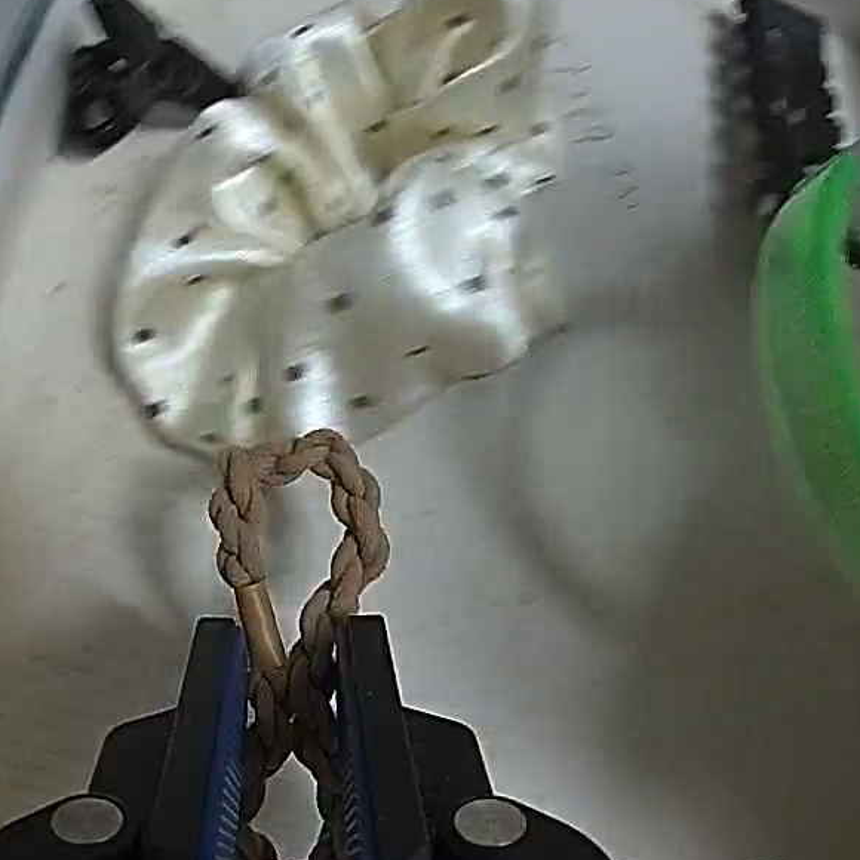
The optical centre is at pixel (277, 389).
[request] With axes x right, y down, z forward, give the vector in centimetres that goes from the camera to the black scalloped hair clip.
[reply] [11.2, -7.0, 18.5]
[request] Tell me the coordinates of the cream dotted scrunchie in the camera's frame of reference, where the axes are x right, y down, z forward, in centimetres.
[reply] [0.8, -2.9, 14.7]
